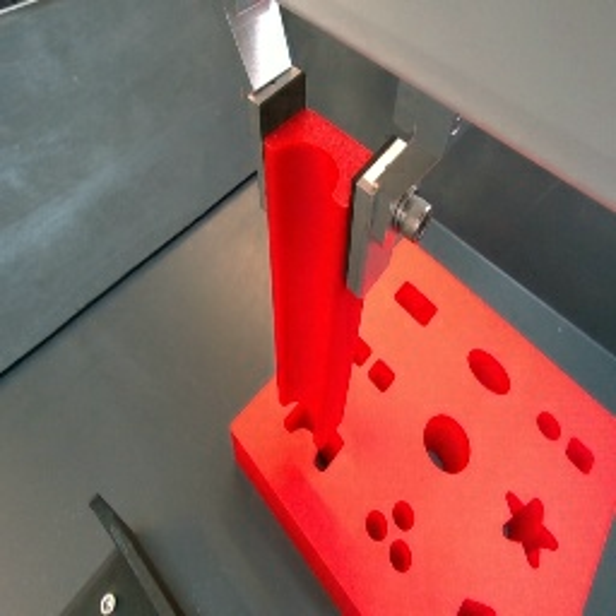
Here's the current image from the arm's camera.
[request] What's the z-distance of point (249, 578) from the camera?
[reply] In this image, the depth of point (249, 578) is roughly 275 millimetres.
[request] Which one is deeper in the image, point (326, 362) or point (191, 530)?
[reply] Measured from the camera, the farther of point (191, 530) and point (326, 362) is point (191, 530).
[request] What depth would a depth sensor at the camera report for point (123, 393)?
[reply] The picture puts point (123, 393) at a depth of 334 millimetres.
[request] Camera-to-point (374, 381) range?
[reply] Along the camera's viewing axis, point (374, 381) is 321 millimetres out.
